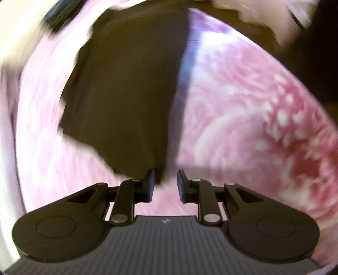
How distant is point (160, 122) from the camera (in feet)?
0.643

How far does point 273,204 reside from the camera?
6.4 cm

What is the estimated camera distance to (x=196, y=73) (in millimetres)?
190

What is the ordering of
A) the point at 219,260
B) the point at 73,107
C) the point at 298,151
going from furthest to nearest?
the point at 73,107 → the point at 298,151 → the point at 219,260

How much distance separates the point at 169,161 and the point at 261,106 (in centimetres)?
12.7

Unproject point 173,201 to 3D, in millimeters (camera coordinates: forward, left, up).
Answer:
(182, -5, -74)

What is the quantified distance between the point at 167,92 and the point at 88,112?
150 mm

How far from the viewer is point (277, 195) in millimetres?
140

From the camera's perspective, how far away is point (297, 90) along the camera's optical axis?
135mm

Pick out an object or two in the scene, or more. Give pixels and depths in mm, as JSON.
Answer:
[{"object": "dark brown folded cloth garment", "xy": [127, 91], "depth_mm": 211}, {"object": "pink rose-patterned bedcover", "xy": [243, 118], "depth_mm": 161}]

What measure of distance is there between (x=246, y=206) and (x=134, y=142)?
0.163 meters

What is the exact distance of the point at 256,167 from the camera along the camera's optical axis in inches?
5.85

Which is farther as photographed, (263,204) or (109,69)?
(109,69)

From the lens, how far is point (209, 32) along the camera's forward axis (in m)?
0.189

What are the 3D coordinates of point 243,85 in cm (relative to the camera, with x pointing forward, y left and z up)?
(16.5, -8.9, 6.6)

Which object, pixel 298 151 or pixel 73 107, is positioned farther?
pixel 73 107

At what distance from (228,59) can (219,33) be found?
51mm

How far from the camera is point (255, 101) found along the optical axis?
0.515 feet
